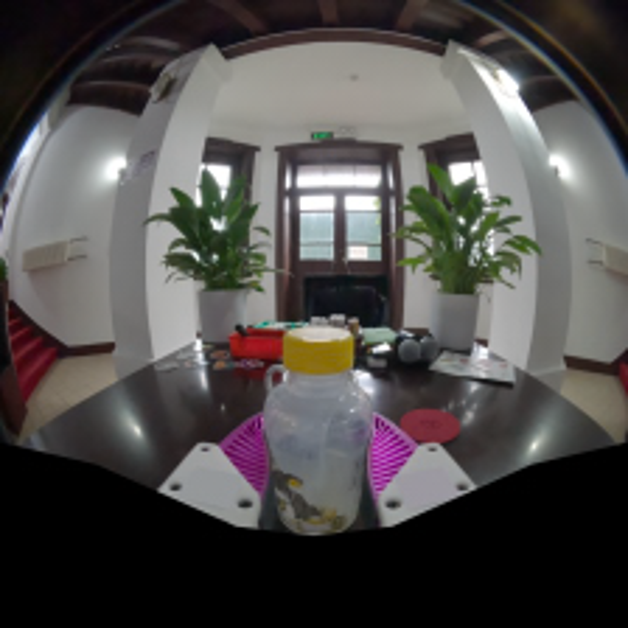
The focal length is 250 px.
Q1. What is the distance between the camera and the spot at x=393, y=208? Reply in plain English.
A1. It's roughly 326.2 cm from the lens.

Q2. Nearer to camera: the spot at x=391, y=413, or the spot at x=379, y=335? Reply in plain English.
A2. The spot at x=391, y=413 is nearer the lens.

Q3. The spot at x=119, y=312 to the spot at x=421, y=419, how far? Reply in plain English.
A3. Just about 162.5 cm.

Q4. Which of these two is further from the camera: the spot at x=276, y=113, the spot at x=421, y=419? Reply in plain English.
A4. Probably the spot at x=276, y=113.

